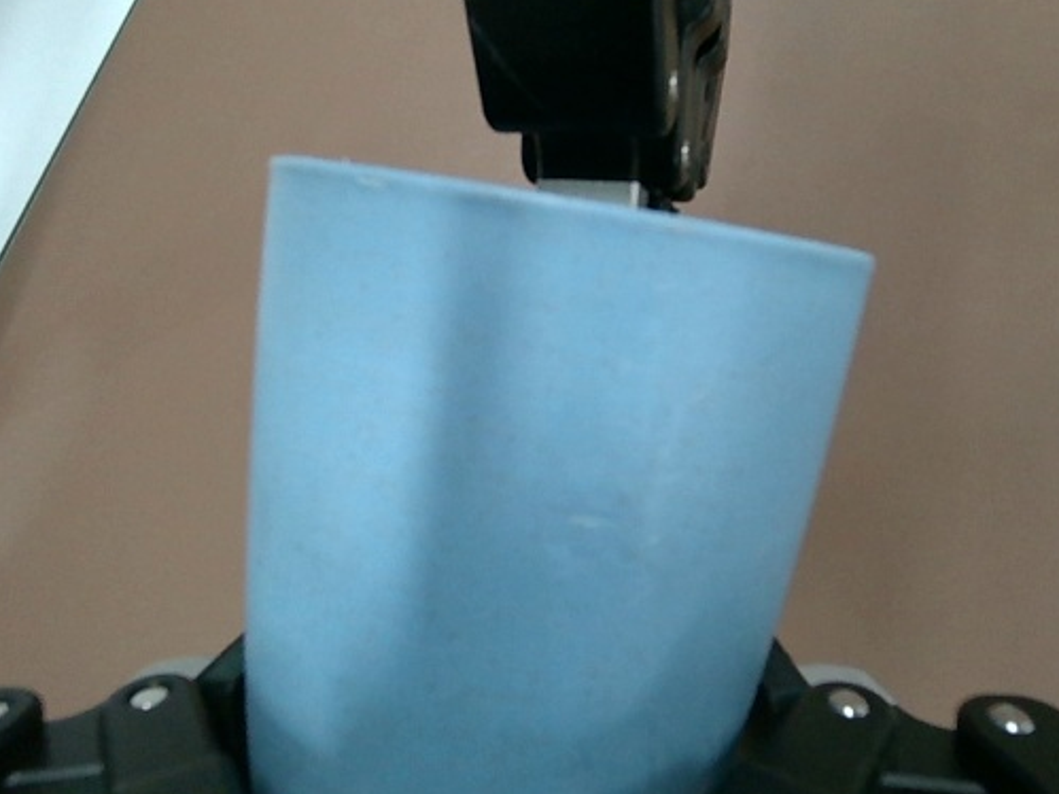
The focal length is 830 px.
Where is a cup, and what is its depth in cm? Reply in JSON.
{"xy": [544, 412], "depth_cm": 8.6}
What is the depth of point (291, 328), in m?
0.092
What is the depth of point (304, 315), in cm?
9.0
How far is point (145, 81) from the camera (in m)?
0.666
